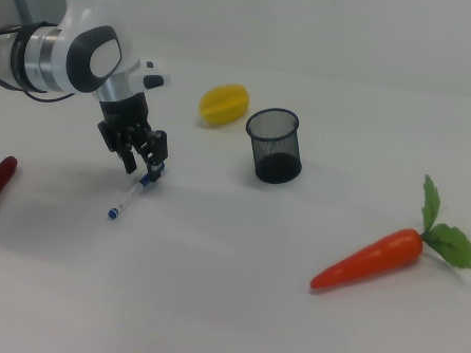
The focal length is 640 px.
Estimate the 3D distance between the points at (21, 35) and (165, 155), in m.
0.313
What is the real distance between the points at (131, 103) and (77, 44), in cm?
17.3
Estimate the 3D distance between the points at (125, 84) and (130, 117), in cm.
6.5
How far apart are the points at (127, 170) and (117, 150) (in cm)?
4.4
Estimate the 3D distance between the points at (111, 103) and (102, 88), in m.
0.041
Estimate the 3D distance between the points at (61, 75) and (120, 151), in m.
0.268
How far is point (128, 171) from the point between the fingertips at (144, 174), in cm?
3.1
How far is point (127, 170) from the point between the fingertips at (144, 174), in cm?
3.2
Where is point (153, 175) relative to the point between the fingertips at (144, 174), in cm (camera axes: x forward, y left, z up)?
-3.1, -2.1, 0.2
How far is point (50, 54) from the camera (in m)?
0.895
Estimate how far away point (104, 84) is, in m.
1.004
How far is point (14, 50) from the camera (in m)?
0.921
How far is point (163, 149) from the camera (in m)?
1.080
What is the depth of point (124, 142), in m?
1.109
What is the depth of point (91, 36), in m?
0.912
